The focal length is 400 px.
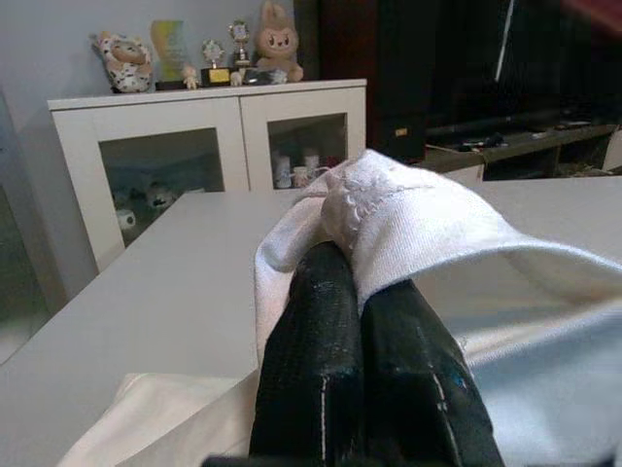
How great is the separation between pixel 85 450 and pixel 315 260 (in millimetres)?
223

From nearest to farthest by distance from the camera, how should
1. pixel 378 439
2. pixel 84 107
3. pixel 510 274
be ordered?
1. pixel 378 439
2. pixel 510 274
3. pixel 84 107

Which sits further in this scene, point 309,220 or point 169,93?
point 169,93

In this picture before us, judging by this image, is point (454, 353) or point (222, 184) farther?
point (222, 184)

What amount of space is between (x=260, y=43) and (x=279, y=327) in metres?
1.26

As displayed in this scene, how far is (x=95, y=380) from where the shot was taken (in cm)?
28.6

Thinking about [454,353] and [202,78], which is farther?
[202,78]

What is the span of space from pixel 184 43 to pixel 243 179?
18.04 inches

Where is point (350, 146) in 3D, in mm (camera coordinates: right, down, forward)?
(99, -246, 1081)

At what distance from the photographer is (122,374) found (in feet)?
0.95

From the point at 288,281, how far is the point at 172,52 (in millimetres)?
1137

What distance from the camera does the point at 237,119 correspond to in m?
0.90

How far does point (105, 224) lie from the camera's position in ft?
2.72

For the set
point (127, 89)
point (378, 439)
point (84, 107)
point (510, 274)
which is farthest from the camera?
point (127, 89)

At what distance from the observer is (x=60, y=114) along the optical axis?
29.54 inches

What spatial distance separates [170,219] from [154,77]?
0.64 metres

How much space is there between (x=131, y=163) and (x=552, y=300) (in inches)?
35.29

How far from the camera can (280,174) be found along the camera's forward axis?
109.5cm

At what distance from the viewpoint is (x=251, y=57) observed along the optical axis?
120.0cm

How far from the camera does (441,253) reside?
0.07 m

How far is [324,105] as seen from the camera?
1.00m

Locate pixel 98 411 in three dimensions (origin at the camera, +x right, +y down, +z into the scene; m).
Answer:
(-0.142, 0.115, 0.258)

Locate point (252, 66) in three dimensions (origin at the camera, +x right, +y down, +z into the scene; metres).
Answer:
(-0.192, -0.521, 1.204)
